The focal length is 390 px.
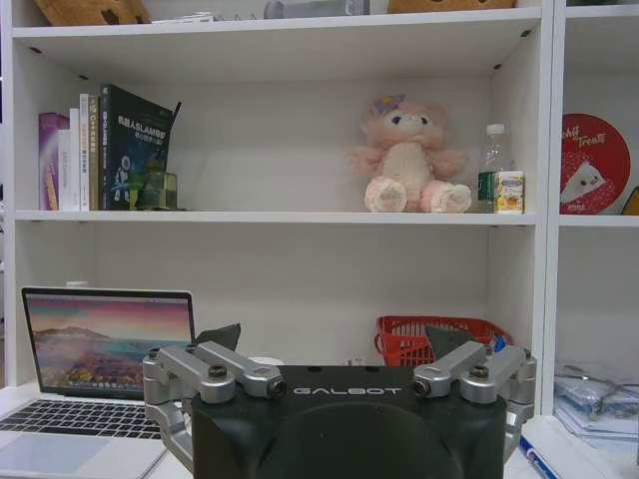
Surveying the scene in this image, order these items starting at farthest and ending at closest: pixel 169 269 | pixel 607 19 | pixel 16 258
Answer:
pixel 169 269, pixel 16 258, pixel 607 19

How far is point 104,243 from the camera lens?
3.236 ft

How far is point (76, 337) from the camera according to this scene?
666mm

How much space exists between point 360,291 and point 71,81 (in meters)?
0.829

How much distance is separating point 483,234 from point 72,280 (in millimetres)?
959

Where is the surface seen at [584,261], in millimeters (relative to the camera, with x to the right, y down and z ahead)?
(612, 43, 878)

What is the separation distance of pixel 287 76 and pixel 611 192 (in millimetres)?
734

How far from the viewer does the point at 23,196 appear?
770 mm

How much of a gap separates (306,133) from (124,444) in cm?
70.9

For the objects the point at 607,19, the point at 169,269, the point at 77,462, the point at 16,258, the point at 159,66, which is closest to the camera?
the point at 77,462

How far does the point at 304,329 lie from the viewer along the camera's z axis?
939 millimetres

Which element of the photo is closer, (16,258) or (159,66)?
(16,258)

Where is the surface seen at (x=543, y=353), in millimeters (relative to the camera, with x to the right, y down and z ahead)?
(391, 190, 663)

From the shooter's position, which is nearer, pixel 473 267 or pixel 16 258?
pixel 16 258

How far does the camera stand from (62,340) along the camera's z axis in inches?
26.41

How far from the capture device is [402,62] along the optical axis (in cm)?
81.4

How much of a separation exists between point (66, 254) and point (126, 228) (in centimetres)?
14.6

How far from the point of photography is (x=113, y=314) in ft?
2.127

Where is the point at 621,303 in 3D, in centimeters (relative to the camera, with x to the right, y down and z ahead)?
(69.3, 13.8, 87.4)

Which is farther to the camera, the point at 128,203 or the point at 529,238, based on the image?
the point at 128,203

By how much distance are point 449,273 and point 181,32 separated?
0.745 m

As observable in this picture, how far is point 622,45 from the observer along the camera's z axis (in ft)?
2.404

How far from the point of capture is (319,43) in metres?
0.739
